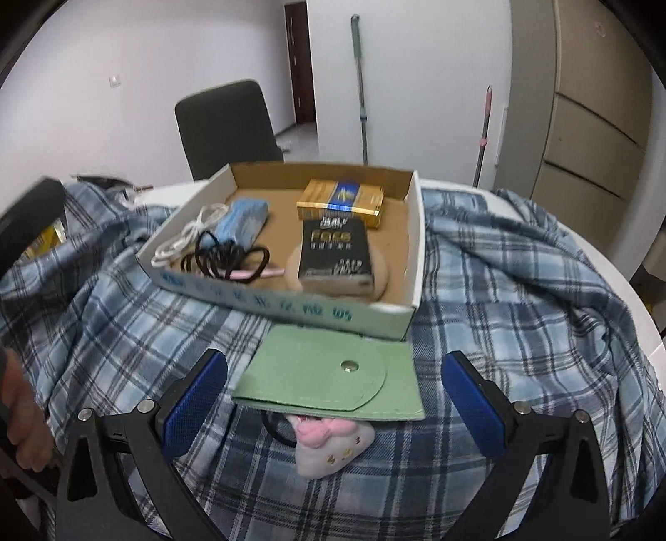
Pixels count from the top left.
Distance from camera: which is greater, the surface at (408, 407) or the surface at (307, 60)? the surface at (307, 60)
Estimate depth: the surface at (191, 236). (Unit: inches) approximately 8.1 inches
If I'm looking through this camera, how far away is the surface at (224, 73)? (Unit: inches) approximately 69.5 inches
distance the surface at (396, 344) and the surface at (224, 73)
(Unit: inches) approximately 112.5 inches
Report the depth value at the surface at (396, 344). (Unit: inches) approximately 6.3 inches
How far would I have to move to get from the surface at (191, 236) to the surface at (304, 115) in a straight line? (Unit: inches) approximately 159.9 inches
What's the 3D distance the surface at (408, 407) to the surface at (472, 420)? (Unit: inches) approximately 1.7 inches
Looking at this photo, what's the depth of the surface at (304, 115)? (Unit: inches) approximately 133.7 inches
